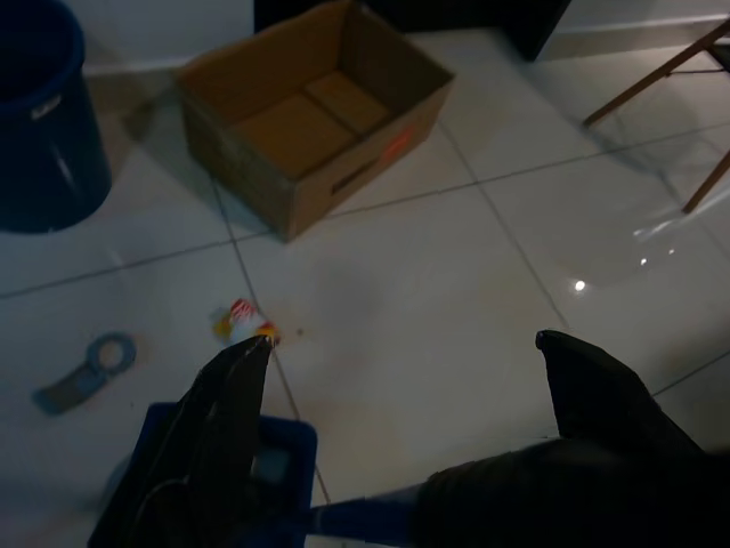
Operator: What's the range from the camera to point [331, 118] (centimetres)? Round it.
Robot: 104
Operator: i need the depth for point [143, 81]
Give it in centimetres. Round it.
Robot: 91
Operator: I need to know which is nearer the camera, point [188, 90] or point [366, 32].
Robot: point [188, 90]
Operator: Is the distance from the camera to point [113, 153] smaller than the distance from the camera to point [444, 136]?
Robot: Yep.
